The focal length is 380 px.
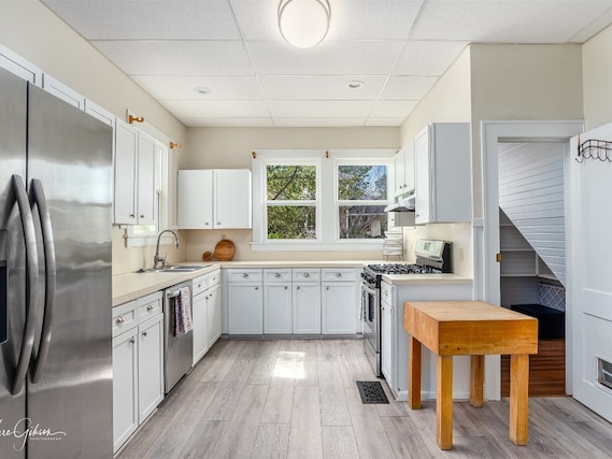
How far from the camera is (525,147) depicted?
3.97 metres

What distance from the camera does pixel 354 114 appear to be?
4.44 m

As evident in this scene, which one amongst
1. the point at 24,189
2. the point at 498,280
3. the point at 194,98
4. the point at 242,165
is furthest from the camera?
the point at 242,165

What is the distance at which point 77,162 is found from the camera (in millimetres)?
1392

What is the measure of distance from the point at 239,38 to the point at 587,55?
260 centimetres

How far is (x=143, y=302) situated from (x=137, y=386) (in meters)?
0.50

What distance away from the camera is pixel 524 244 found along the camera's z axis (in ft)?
15.8

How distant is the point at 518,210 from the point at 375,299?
2484 millimetres

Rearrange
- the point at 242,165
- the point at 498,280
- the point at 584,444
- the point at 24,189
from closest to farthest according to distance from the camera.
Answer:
1. the point at 24,189
2. the point at 584,444
3. the point at 498,280
4. the point at 242,165

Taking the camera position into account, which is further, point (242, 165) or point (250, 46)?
point (242, 165)

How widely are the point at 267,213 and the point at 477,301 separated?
2954mm

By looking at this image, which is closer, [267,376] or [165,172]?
[267,376]

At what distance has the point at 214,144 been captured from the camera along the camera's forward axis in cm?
495

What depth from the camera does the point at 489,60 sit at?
2.86 meters

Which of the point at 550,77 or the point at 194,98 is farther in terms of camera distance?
the point at 194,98

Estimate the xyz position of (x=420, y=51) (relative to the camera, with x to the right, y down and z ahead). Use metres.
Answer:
(0.89, -1.39, 2.93)

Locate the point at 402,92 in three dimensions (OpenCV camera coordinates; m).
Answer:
(0.97, -1.38, 3.79)

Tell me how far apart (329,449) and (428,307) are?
1094 mm

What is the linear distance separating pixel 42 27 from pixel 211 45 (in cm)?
106

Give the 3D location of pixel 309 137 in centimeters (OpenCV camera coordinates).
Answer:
(4, -123, 497)

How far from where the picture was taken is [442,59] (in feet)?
10.1

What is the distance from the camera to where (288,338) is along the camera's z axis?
4.38m

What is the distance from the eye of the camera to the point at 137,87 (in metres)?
3.52
